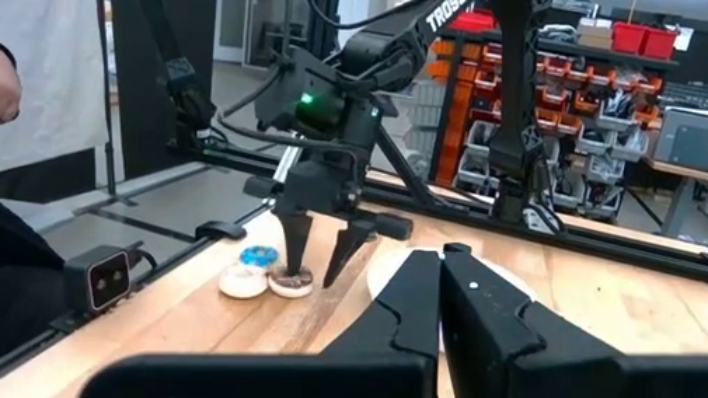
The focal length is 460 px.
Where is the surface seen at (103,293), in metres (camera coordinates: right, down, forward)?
(-0.216, 0.082, 0.415)

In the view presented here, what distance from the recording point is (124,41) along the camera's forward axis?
2512mm

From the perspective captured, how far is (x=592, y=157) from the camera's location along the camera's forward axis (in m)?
2.01

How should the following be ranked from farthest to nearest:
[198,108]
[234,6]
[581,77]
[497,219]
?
[234,6] > [581,77] > [198,108] > [497,219]

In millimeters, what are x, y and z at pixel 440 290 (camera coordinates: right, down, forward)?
(16, 17, 83)

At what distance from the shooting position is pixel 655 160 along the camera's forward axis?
6.303 feet

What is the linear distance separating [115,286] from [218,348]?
0.374 ft

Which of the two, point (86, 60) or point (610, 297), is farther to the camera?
point (86, 60)

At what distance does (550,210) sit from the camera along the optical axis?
718 millimetres

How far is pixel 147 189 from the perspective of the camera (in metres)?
2.83

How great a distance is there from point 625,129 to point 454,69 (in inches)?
36.47

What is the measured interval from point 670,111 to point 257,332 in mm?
2143

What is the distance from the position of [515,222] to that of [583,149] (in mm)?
1551

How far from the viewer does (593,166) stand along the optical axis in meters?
2.02

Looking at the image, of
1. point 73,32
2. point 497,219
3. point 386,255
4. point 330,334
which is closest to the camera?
point 330,334

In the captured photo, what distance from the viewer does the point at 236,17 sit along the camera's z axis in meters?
4.71

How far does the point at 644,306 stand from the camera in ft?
1.80

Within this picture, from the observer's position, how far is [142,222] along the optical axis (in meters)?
2.47

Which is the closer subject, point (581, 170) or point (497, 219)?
point (497, 219)

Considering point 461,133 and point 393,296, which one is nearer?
point 393,296

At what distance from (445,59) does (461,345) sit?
2632 millimetres

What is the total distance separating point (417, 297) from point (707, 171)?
7.801ft

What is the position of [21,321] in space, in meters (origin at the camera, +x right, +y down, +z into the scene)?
(-0.318, 0.117, 0.467)
